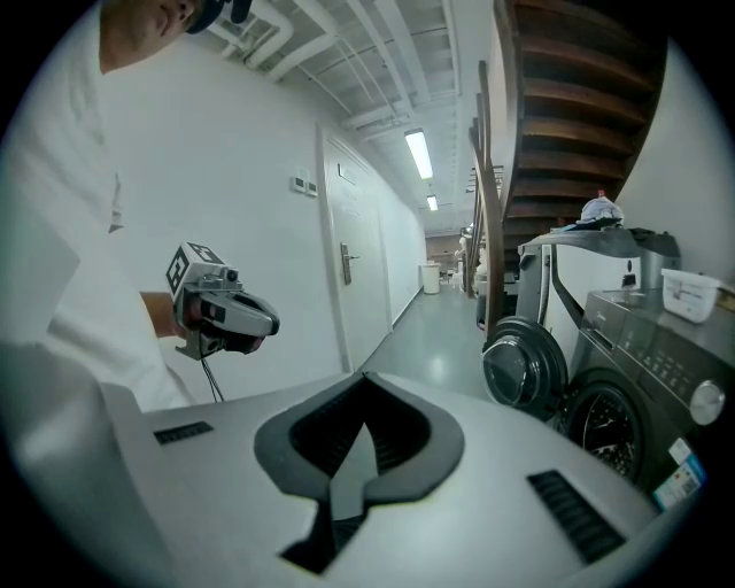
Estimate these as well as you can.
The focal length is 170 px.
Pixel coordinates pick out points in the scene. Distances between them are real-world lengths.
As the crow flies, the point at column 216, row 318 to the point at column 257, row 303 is 6 centimeters.
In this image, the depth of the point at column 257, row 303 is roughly 21 centimeters.
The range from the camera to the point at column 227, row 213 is 57 centimeters.
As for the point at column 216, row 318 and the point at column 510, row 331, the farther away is the point at column 510, row 331.
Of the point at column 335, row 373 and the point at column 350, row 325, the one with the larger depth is the point at column 350, row 325.
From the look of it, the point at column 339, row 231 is 130 centimeters from the camera.
